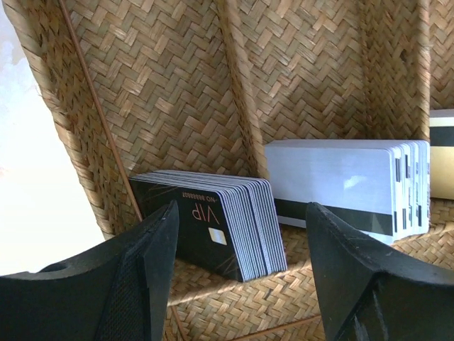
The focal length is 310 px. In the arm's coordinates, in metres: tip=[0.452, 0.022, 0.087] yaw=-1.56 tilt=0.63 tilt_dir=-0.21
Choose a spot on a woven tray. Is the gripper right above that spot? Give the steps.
Woven tray: at (196, 78)
Where the gripper would land: (242, 210)
Gap right in the image: about -0.019 m
Gap up in the image: about 0.063 m
Image right, in the arm's axes = (cos(yaw), sin(yaw)) = (cos(-1.56), sin(-1.56)) = (0.011, -1.000)
Image up, in the arm's axes = (-sin(yaw), cos(yaw)) = (1.000, 0.011)
Move = gap right * image right + gap up * image up = -0.019 * (0.011, -1.000) + 0.063 * (1.000, 0.011) = (0.063, 0.020) m
Target = tip + move = (0.452, 0.022) + (0.063, 0.020) = (0.515, 0.042) m
Distance to move = sqrt(0.063^2 + 0.020^2) = 0.066 m
Lined up (within 0.02 m)? 0.066 >= 0.02, so no
